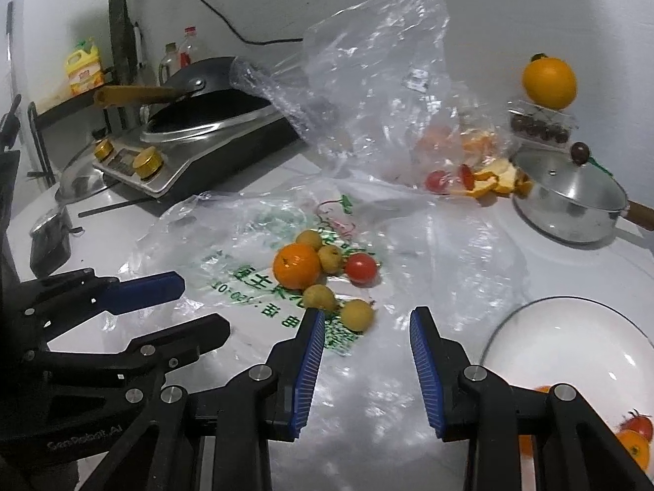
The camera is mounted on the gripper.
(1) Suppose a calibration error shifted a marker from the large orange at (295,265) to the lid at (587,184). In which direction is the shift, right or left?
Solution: Right.
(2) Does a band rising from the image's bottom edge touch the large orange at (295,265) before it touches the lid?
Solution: Yes.
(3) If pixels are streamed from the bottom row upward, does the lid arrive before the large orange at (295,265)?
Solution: No.
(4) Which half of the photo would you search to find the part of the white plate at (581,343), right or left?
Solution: Right.
